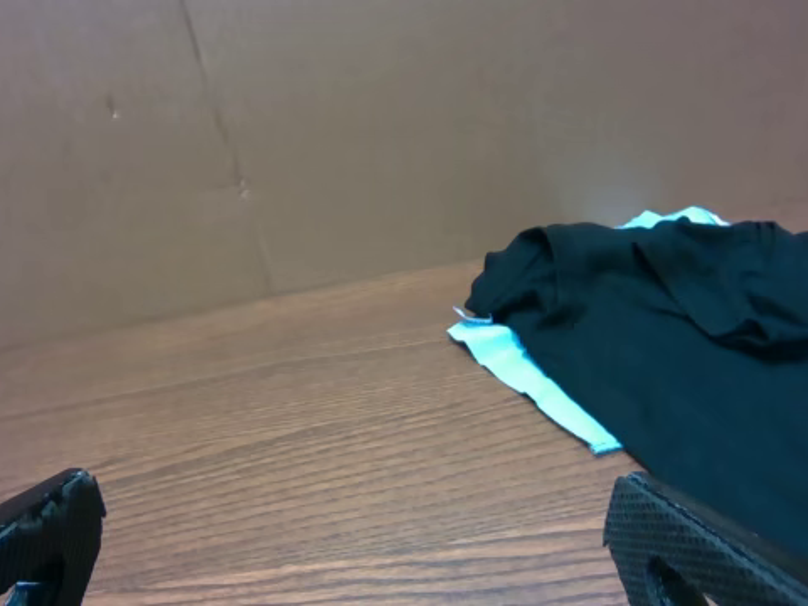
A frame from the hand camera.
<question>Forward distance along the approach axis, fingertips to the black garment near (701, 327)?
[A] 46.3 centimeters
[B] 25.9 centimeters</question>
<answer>[B]</answer>
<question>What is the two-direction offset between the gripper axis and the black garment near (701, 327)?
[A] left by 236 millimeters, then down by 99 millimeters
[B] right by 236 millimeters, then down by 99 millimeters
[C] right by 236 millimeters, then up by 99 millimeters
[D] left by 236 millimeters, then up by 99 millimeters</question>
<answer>[B]</answer>
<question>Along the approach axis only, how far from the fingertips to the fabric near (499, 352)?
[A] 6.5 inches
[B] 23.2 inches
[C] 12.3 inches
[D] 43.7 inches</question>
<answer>[C]</answer>
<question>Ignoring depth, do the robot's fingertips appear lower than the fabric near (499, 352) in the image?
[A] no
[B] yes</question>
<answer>[B]</answer>
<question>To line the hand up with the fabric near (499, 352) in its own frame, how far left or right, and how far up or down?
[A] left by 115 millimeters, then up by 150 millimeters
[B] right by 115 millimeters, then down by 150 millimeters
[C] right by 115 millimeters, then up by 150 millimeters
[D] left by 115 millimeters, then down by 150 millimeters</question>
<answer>[B]</answer>
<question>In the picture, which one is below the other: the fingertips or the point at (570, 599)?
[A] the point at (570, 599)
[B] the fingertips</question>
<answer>[A]</answer>
